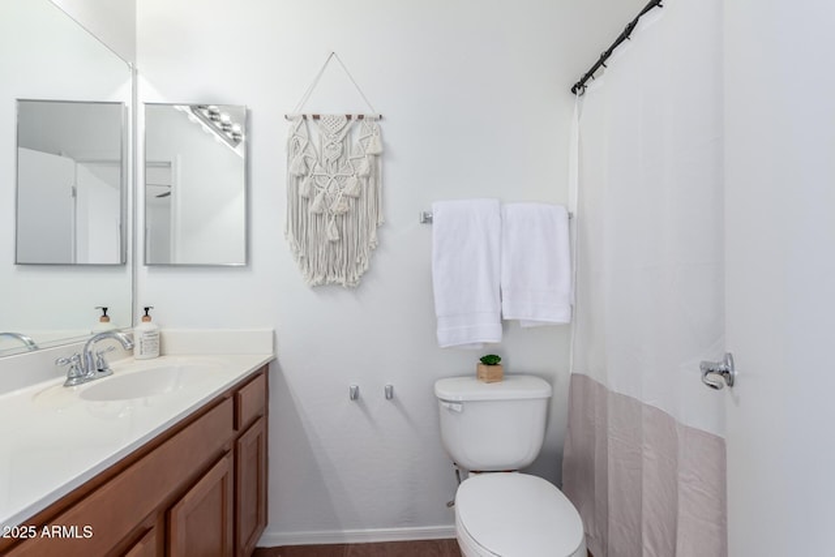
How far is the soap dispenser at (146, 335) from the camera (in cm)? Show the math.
Endpoints: (146, 305), (146, 359)
True size ≈ 21.1 cm
Size in pixels = 359 − 305 = 54 px
Focal length ≈ 360 px
Depth = focal length × true size ÷ size in pixels = 360 × 21.1 ÷ 54 = 140.7 cm
